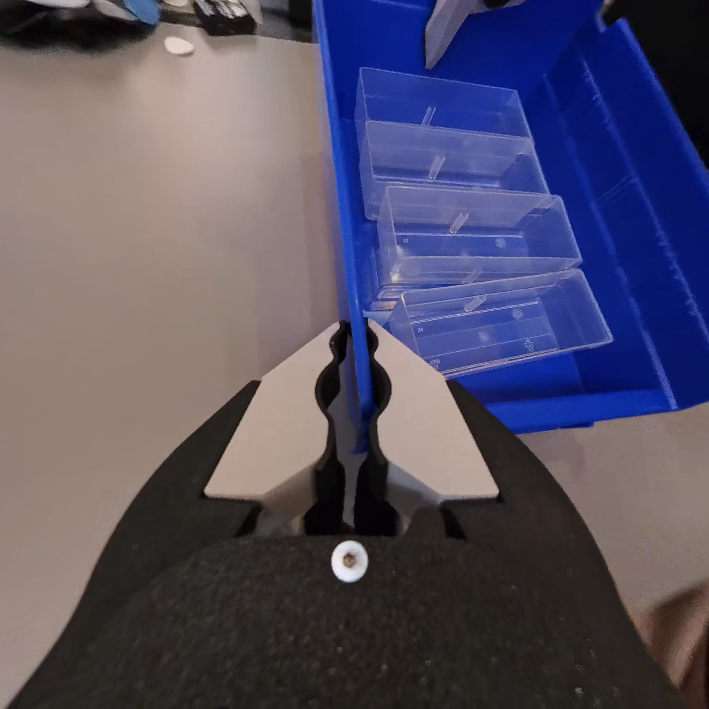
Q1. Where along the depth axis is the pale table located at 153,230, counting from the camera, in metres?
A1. 0.22 m

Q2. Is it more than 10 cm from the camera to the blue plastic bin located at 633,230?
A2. Yep

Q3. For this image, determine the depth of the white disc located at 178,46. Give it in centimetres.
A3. 29 cm

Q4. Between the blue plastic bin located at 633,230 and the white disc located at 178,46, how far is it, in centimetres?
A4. 43 cm

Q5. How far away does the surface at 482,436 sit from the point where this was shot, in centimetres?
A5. 8 cm

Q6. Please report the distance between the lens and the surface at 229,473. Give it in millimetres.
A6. 68 mm

